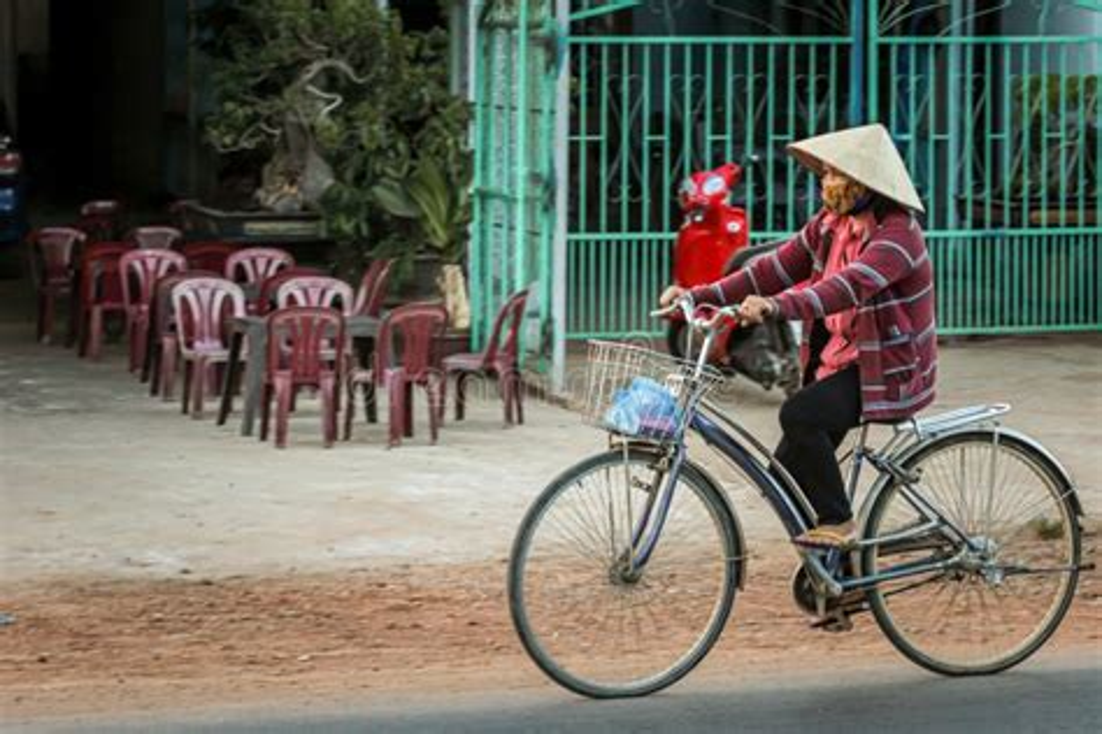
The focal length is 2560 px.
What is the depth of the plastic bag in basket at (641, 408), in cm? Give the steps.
Edges: (605, 411), (680, 410)
Actual size ≈ 21.6 cm
Size in pixels = sqrt((680 - 605)^2 + (411 - 410)^2) = 75 px
Depth = focal length * actual size / size in pixels = 2560 * 21.6 / 75 = 737.3 cm
